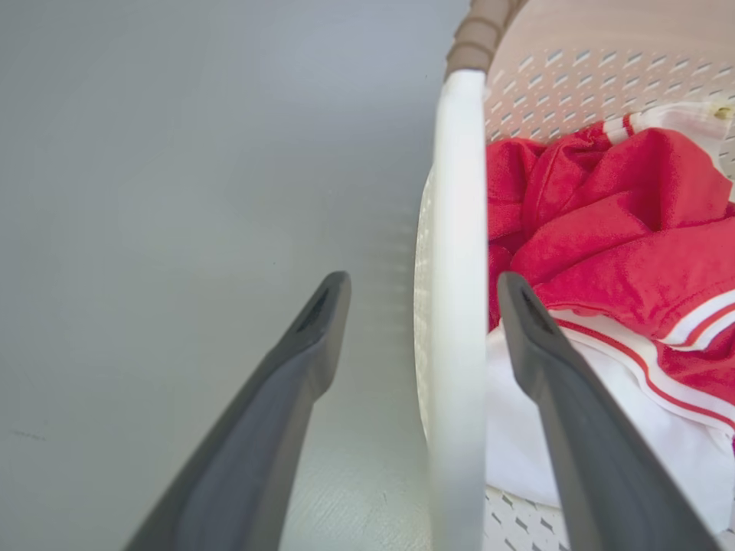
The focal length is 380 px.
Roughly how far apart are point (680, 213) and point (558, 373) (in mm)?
130

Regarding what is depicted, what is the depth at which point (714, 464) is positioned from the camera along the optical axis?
145 millimetres

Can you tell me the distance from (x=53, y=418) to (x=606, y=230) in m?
0.27

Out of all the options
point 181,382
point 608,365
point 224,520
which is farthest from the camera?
point 181,382

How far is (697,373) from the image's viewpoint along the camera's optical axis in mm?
150

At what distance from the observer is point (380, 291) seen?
8.24 inches

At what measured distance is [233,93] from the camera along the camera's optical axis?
20.1 centimetres

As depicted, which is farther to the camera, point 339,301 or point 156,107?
point 156,107

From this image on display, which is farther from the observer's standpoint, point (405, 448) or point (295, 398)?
point (405, 448)

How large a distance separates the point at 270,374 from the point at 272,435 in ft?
0.04

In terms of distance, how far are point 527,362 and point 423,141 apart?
0.548 ft

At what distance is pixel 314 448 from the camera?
20.5 cm

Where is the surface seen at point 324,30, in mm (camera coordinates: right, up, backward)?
(-25, 139, -208)

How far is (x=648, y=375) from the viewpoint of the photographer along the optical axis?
153 millimetres

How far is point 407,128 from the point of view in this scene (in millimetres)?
213

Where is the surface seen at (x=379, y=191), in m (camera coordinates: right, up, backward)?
(0.007, 0.048, -0.210)

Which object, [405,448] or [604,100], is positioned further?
[405,448]

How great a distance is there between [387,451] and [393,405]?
25mm

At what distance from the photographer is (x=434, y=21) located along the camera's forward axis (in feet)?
0.71

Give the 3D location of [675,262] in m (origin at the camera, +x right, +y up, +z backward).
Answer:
(0.127, 0.005, -0.138)

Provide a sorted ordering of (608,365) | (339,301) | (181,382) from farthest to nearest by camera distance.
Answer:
1. (181,382)
2. (608,365)
3. (339,301)

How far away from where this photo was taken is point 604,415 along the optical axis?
59 millimetres

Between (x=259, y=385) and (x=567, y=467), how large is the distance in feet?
0.19
